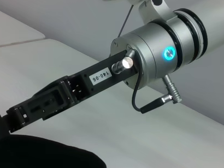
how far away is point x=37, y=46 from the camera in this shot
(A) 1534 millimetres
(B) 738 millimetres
B

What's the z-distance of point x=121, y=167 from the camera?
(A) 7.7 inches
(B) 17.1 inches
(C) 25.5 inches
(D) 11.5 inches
B

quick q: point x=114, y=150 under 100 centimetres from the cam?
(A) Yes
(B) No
A

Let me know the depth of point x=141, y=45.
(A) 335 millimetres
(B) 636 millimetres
A

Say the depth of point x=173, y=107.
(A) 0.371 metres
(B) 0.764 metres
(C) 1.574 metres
B

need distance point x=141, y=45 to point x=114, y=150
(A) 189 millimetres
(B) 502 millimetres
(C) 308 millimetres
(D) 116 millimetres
A

